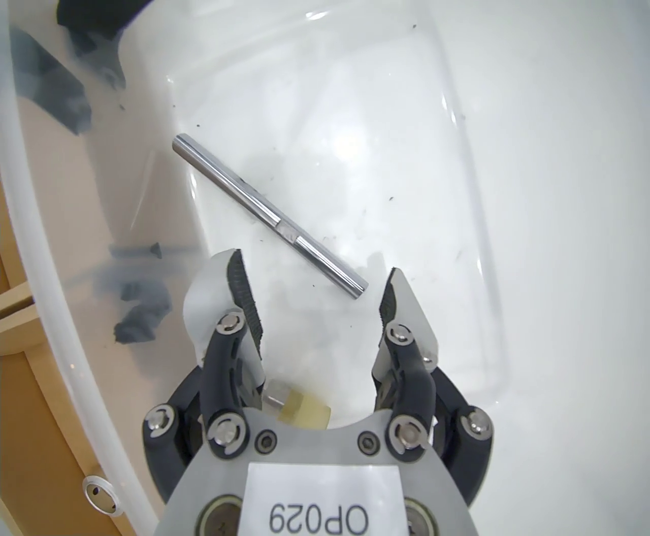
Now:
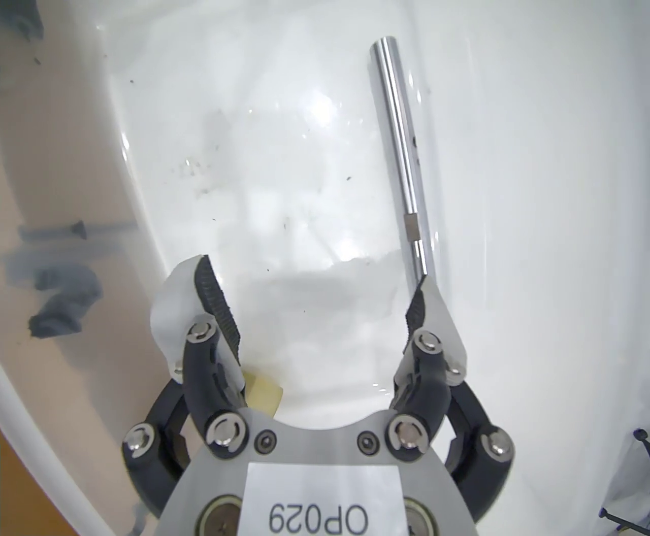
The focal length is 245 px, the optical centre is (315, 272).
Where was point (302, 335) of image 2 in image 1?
[349, 351]
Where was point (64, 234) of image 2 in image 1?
[144, 253]
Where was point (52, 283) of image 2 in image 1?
[134, 295]
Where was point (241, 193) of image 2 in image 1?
[292, 216]
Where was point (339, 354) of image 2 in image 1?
hidden
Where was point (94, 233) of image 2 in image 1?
[167, 253]
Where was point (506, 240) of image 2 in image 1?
[553, 252]
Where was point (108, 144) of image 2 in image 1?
[178, 179]
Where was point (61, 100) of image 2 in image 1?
[142, 141]
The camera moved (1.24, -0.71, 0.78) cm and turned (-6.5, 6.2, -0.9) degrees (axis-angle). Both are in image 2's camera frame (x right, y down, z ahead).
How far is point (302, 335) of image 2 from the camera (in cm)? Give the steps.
Match in image 1: (349, 351)
Lens distortion: small
With the camera's turn undone = (349, 351) rotated by (6.5, -6.2, 0.9) degrees = (321, 321)
Parallax in x = 321 − 302 = 19 px
Pixels from centre = 321 − 315 = 6 px
Depth = (focal length × move right − pixels from centre × move ahead) ÷ parallax = (245 × 1.24 − 6 × 0.78) ÷ 19 = (303.8 − 4.68) ÷ 19 = 299.12 ÷ 19 = 15.7 cm
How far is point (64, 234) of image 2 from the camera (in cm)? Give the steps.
Match in image 1: (144, 253)
Lens distortion: too large to triangulate
Estimated depth ≈ 10.1 cm
